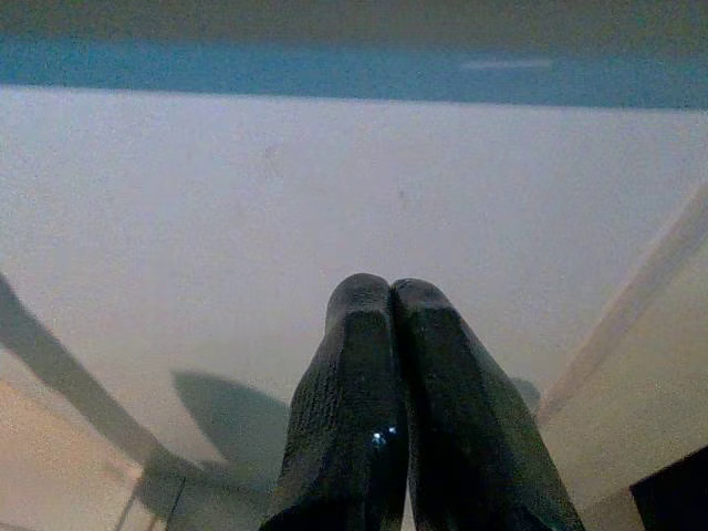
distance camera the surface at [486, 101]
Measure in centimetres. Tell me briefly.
Approximately 13.4 cm.
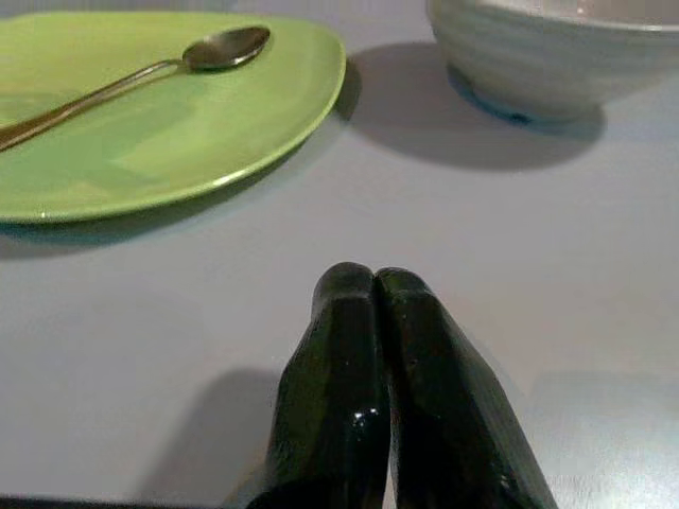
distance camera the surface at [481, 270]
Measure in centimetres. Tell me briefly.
Approximately 14.1 cm.
